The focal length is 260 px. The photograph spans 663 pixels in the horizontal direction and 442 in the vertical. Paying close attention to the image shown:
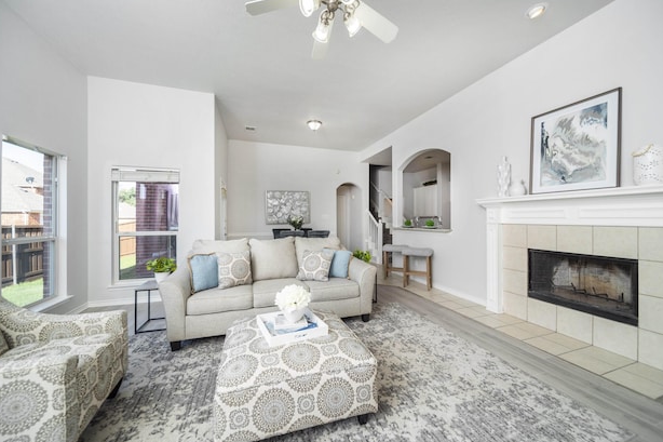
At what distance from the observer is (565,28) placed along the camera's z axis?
2.56 metres

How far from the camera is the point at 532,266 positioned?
9.57 feet

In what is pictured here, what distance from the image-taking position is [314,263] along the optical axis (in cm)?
307

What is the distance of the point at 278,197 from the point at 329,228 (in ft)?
5.32

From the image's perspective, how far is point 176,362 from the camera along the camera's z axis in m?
2.15

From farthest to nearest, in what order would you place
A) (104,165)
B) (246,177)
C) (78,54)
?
1. (246,177)
2. (104,165)
3. (78,54)

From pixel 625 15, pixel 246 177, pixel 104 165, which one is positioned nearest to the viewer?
pixel 625 15

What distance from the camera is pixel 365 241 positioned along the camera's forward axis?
7.50m

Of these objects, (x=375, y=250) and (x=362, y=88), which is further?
(x=375, y=250)

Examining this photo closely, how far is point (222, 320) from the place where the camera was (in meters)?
2.46

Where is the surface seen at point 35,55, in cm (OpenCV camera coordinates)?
(-291, -162, 257)

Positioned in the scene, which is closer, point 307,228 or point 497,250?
point 497,250

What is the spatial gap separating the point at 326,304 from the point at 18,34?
383cm

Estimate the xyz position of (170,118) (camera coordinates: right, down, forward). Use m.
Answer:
(-2.30, -1.46, 3.73)

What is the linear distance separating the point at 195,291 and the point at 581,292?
3.77 m

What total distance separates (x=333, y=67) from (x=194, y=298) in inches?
118

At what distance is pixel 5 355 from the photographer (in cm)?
140

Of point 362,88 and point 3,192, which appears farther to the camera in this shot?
point 362,88

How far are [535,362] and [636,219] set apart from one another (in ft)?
4.63

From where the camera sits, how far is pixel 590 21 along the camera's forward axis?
240cm

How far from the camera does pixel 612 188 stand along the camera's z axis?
7.20 feet

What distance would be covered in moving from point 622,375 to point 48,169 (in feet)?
18.5

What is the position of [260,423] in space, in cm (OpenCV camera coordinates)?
(-35, 99, 128)
